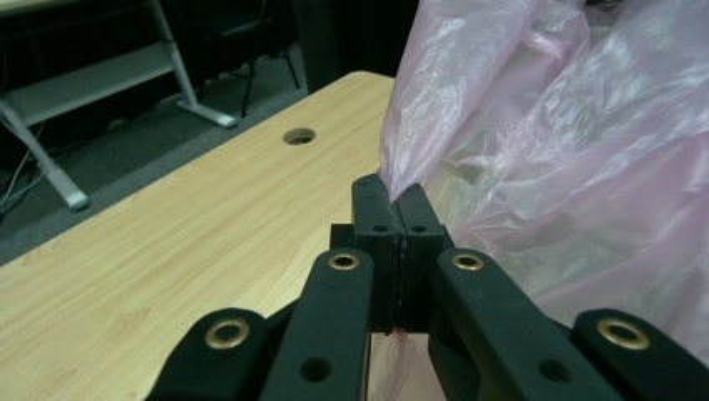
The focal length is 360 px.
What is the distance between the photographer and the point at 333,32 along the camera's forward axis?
1.472 m

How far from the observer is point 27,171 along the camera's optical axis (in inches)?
64.39

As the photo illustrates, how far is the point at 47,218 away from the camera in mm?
1433

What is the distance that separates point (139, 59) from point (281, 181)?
5.830 ft

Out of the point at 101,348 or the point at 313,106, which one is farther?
the point at 313,106

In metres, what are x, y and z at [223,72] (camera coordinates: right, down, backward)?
(-0.810, -0.797, -2.254)

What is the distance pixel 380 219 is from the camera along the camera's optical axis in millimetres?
88

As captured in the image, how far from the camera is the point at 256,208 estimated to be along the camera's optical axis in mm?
426

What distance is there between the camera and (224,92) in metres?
2.186

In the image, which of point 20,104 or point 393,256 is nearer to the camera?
point 393,256

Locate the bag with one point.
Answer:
[567,157]

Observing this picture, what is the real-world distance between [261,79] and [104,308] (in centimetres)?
216.5

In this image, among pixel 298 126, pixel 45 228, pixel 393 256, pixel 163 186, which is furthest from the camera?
pixel 45 228

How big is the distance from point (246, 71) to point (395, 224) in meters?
2.461

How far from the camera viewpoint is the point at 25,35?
1.518 meters

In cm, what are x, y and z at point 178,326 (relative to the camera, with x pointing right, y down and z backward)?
(-15.2, 11.1, -31.4)

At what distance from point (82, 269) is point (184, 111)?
6.326 feet

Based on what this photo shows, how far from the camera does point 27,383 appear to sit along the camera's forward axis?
283 millimetres
